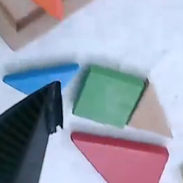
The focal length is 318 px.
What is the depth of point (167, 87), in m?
0.206
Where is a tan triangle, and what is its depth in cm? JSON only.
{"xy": [151, 116], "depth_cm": 21.3}
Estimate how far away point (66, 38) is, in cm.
19.3
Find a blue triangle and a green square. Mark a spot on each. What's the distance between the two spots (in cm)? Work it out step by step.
Blue triangle: pixel (39, 77), depth ≈ 19.5 cm
Green square: pixel (109, 96), depth ≈ 19.8 cm
Gap in the image plane ≈ 4.5 cm
Depth gap = 19.8 - 19.5 = 0.3 cm
Straight-line distance = sqrt(gap in the image plane^2 + depth gap^2) = sqrt(4.5^2 + 0.3^2) = 4.5 cm
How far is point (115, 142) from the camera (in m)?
0.216
